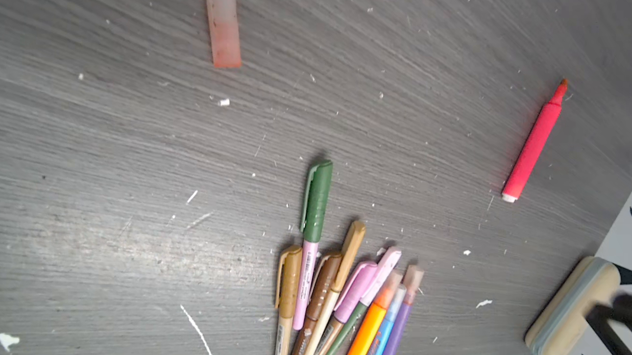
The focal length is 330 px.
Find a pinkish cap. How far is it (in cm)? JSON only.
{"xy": [364, 273], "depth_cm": 29.4}
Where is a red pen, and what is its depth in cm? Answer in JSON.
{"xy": [550, 112], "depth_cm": 33.7}
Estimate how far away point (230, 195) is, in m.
0.219
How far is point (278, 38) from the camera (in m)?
0.197
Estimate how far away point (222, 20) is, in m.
0.169
